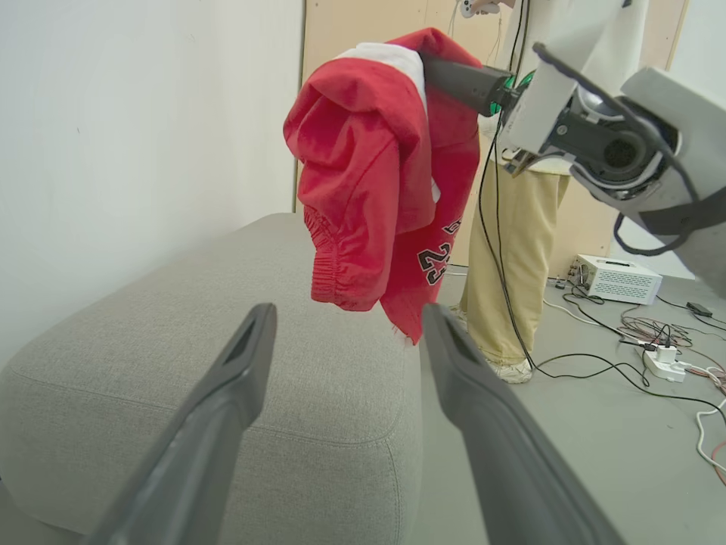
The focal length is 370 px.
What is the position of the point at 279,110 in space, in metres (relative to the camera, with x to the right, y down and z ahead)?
(-0.351, -0.681, 1.558)

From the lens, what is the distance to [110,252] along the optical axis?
82.4 cm

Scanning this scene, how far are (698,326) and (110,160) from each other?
2.485m

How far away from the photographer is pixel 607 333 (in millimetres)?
1579

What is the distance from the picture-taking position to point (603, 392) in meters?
1.139

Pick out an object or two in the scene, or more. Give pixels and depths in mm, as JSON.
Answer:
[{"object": "person", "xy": [516, 250], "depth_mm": 995}]

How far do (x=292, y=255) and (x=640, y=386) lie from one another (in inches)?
47.82

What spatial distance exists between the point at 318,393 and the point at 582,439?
846 millimetres

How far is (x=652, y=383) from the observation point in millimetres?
1209

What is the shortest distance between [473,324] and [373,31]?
136.0 cm

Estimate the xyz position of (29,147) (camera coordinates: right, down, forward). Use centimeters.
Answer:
(-58.5, -22.1, 61.6)

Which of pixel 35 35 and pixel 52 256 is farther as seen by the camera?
pixel 52 256

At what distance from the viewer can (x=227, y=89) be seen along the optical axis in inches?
45.84

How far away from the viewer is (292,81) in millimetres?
1639

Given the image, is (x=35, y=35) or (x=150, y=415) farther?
(x=35, y=35)

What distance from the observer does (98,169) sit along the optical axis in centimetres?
76.6

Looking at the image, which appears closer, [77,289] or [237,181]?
[77,289]

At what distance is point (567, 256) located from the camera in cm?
213.9
